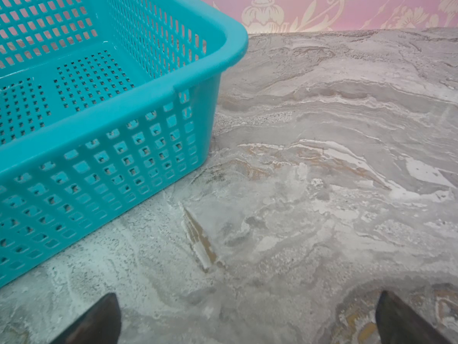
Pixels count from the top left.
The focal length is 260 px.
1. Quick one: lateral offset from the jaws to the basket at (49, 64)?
Left: 26.2 cm
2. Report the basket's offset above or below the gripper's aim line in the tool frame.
Up: 3.5 cm
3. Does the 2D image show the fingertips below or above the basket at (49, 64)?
Below
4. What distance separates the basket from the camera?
35.2 cm
